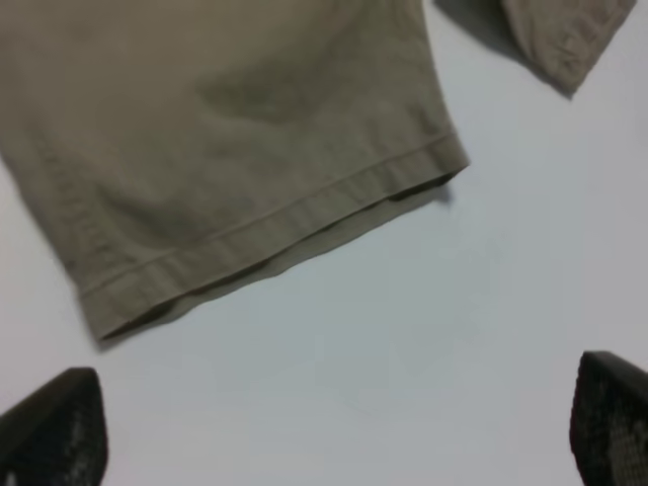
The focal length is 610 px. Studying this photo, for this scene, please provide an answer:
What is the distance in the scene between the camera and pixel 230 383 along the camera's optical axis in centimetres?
30.9

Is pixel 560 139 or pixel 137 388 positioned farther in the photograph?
pixel 560 139

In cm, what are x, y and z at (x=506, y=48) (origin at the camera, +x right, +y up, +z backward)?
(12.2, 13.0, -40.3)

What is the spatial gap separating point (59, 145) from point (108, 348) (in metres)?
0.098

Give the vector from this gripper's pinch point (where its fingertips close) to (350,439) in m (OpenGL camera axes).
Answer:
(0.011, -0.072, -0.206)

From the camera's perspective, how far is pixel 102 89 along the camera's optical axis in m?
0.297

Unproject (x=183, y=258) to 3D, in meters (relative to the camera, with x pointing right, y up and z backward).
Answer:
(-0.068, -0.006, -0.301)

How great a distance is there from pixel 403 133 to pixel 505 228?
0.298 ft

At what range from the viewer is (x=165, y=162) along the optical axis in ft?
0.973

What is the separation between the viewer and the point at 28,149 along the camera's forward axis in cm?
28.6

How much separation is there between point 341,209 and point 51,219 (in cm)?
14.7

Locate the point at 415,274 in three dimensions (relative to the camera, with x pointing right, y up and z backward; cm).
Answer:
(5.5, -1.6, -35.4)

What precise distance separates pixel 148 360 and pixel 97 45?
156mm

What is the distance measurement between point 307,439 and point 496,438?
0.118 meters

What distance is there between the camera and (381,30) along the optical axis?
1.154 ft

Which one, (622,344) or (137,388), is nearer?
(137,388)

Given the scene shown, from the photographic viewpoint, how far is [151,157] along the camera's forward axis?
0.968 feet

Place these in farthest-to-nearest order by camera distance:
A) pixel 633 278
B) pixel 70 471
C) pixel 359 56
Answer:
pixel 633 278 → pixel 359 56 → pixel 70 471

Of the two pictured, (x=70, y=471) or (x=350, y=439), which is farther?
(x=350, y=439)

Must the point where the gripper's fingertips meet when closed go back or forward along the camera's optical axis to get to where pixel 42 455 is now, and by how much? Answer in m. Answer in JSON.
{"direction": "back", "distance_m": 0.029}

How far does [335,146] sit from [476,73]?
0.115m

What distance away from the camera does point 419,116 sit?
35.6 centimetres

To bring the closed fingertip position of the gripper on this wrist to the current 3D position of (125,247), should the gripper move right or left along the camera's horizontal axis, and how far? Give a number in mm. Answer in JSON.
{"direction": "left", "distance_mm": 97}

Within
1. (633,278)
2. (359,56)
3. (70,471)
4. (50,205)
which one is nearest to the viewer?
(70,471)

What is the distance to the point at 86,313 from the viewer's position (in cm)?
28.1

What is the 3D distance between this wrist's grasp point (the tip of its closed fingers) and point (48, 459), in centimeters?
5.3

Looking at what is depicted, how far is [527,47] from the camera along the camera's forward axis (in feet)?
1.321
